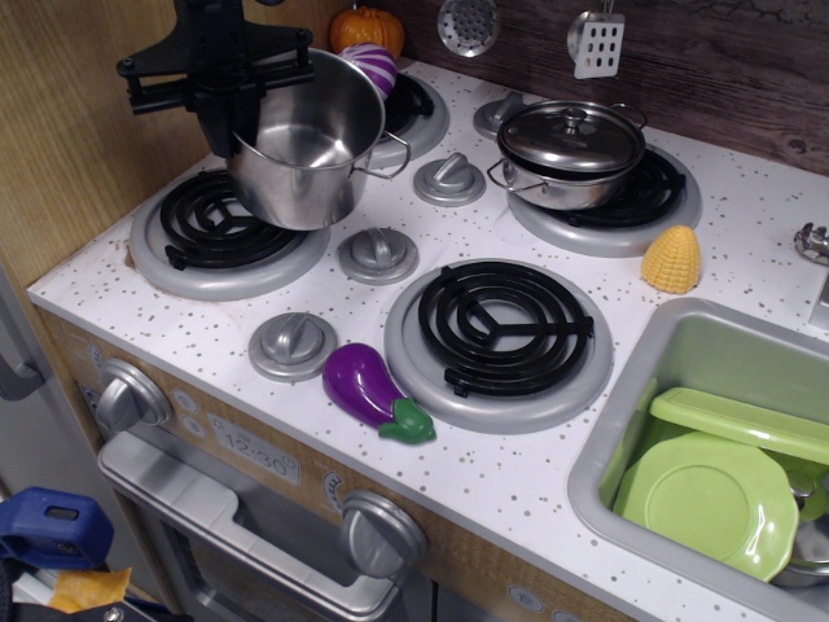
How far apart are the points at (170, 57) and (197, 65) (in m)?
0.02
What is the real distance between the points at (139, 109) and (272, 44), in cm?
7.9
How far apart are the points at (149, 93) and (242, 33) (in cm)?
6.3
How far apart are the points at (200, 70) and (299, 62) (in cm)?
5.8
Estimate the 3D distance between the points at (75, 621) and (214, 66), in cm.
27.3
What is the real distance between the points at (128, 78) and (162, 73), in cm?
1.7
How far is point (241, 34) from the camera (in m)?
0.40
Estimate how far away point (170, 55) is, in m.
0.41
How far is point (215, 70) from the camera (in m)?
0.41
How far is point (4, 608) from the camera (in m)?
0.26
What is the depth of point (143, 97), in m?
0.42
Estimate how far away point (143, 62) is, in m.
0.41
